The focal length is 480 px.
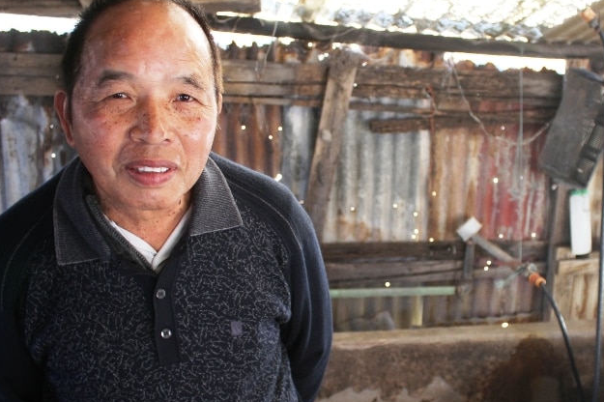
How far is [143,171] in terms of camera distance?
1149 millimetres

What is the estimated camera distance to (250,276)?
134 centimetres

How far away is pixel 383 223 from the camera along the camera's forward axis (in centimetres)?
462

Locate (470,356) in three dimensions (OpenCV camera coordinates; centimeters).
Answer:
(110, 102, 310)

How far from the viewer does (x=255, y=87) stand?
4.06 metres

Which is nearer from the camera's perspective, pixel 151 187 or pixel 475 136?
pixel 151 187

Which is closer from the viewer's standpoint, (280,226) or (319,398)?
(280,226)

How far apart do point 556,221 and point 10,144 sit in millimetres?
5117

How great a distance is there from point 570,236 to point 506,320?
110 cm

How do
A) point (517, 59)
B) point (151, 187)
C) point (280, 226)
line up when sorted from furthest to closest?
point (517, 59)
point (280, 226)
point (151, 187)

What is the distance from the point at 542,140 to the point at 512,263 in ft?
4.16

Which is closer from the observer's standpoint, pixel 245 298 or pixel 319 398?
pixel 245 298

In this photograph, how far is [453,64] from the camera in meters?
4.36

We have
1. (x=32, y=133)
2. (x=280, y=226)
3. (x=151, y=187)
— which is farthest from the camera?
(x=32, y=133)

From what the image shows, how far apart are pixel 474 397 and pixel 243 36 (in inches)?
132

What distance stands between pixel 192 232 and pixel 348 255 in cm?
340

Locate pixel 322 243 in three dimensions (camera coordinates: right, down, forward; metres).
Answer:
(0.19, 0.40, 4.53)

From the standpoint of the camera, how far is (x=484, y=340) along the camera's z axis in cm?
309

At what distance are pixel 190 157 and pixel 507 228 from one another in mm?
4398

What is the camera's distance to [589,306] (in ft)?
16.7

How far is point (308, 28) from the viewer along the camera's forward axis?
406 centimetres

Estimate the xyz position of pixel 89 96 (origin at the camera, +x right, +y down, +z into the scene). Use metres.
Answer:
(-0.51, -0.25, 1.15)

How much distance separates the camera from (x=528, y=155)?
188 inches
